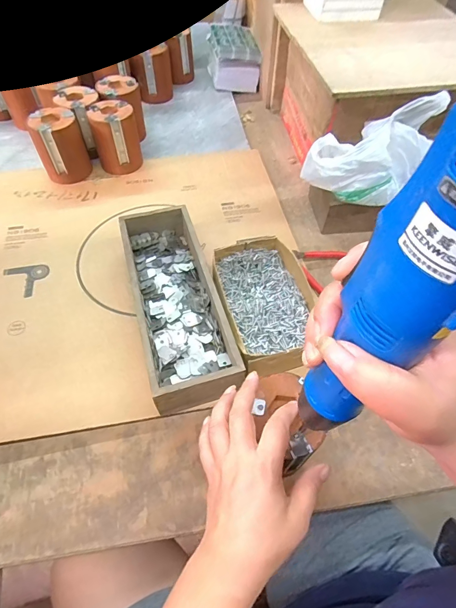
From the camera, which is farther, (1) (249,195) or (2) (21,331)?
(1) (249,195)

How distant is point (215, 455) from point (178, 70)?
86.4cm

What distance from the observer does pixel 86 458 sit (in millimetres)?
396

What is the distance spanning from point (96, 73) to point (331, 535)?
0.90m

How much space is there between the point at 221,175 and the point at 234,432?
51.3cm

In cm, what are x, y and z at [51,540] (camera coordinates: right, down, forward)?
(-17.3, 23.2, 35.0)

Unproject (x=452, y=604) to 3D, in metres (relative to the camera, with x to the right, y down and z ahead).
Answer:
(0.114, 0.152, 0.181)

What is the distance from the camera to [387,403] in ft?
0.49

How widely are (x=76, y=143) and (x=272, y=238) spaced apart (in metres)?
0.39

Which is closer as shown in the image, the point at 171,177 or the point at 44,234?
the point at 44,234

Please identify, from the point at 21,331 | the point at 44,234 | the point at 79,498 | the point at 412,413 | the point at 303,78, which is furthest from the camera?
the point at 303,78

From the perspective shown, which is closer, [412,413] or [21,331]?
[412,413]

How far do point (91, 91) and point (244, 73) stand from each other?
1.254 feet

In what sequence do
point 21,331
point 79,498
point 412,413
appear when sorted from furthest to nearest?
point 21,331, point 79,498, point 412,413

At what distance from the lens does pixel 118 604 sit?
391 mm

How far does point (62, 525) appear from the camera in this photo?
357 mm

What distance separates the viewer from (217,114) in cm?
80.2

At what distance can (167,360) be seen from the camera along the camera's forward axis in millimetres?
415

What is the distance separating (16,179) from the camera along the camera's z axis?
2.142 feet

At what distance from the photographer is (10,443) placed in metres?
0.40

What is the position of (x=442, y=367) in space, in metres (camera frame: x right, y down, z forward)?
(0.096, 0.029, 0.160)

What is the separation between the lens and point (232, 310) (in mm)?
456

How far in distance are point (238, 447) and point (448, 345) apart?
0.568 ft
